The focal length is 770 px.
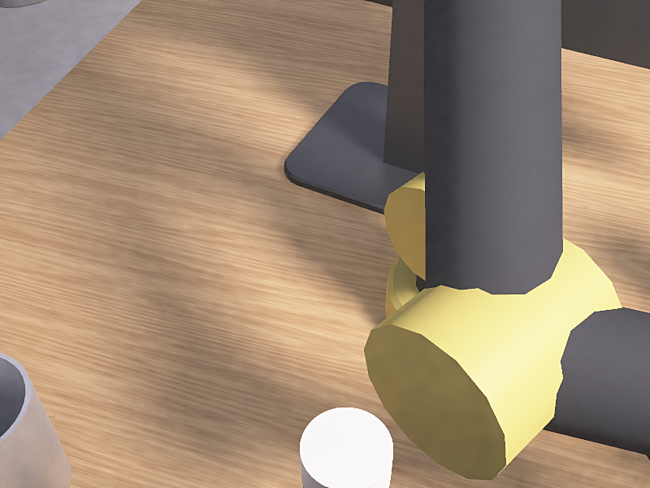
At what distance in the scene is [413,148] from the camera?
2.198ft

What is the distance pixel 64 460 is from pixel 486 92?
345mm

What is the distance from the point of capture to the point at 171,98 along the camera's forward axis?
2.582 feet

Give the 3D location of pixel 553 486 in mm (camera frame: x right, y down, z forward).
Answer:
(144, 152, 486)

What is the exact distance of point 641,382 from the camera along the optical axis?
11.61 inches

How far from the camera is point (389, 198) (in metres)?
0.498

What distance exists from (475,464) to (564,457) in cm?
22.0

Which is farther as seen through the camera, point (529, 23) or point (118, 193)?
point (118, 193)

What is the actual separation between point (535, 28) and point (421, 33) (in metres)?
0.294

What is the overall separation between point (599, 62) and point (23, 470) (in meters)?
0.689

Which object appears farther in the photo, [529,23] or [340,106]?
[340,106]

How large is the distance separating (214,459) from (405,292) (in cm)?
17.4

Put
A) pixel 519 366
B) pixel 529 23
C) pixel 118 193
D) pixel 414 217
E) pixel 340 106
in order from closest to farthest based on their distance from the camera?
pixel 519 366, pixel 529 23, pixel 414 217, pixel 118 193, pixel 340 106

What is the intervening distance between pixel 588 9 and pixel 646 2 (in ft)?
0.126

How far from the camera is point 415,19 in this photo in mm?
587

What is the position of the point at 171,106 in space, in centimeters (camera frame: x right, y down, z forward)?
(-15.4, -13.8, 77.7)

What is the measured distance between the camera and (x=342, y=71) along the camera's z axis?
0.820 metres

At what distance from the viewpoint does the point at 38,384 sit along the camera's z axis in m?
0.543

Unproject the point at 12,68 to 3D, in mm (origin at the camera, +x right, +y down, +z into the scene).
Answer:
(-979, -549, 2429)

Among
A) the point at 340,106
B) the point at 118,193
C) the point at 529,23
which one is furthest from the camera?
the point at 340,106

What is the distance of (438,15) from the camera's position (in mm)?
321

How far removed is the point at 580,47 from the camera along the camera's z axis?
568mm
